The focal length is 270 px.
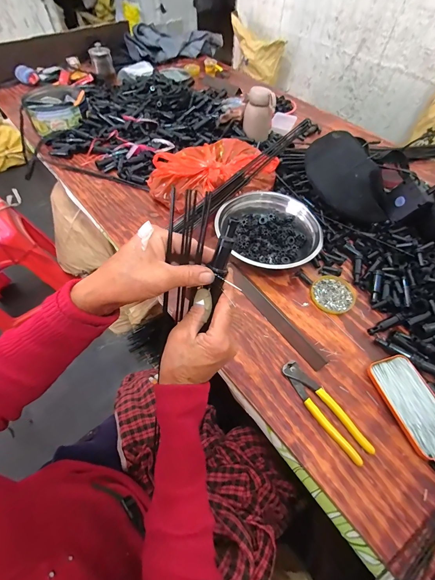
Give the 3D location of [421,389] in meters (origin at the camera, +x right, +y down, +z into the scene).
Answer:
(0.323, 0.158, 0.437)

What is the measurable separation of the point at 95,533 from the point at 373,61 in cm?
216.8

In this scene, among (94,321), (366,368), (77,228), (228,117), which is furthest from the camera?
(77,228)

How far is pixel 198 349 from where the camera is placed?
29.4cm

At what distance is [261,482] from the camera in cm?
47.4

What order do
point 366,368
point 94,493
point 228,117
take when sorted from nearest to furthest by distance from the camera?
point 94,493, point 366,368, point 228,117

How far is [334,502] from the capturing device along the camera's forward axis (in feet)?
1.221

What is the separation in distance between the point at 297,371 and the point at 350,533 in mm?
218

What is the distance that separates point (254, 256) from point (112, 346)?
0.946 m

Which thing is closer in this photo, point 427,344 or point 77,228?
point 427,344

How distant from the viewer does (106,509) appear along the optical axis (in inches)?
14.28

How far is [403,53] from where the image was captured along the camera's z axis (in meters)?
1.391

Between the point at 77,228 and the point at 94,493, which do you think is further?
the point at 77,228

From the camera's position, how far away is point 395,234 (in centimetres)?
60.6

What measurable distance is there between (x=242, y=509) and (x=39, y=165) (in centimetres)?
230.5

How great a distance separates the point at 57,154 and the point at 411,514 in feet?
3.621

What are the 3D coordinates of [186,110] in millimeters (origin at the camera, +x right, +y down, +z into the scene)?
(-106, -618, 947)

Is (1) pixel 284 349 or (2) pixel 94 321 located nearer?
(2) pixel 94 321

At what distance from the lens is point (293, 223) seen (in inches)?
25.25

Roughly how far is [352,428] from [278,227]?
16.56 inches

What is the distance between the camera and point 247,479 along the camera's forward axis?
0.480 meters

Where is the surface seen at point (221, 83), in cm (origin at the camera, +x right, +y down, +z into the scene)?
(1.6, -84.1, 112.4)

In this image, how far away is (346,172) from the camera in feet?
2.008
